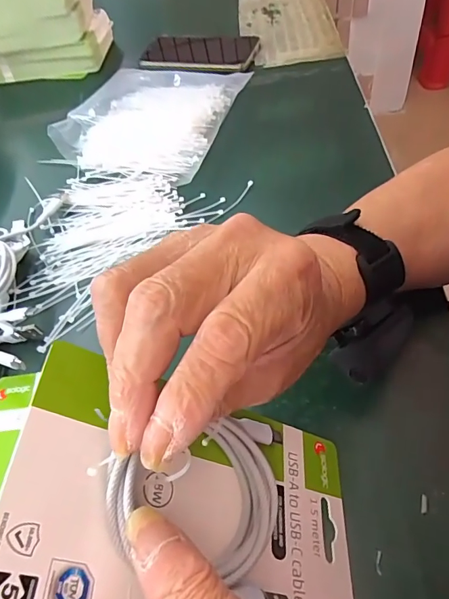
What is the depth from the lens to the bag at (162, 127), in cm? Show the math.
Edges: (48, 133), (252, 73)
Actual size across the line of sight: about 25.2 cm
Size in the image = sqrt((252 - 48)^2 + (133 - 73)^2) = 213 px
Focal length: about 440 px
Distance from the camera = focal length * actual size / size in the image = 440 * 25.2 / 213 = 52.1 cm
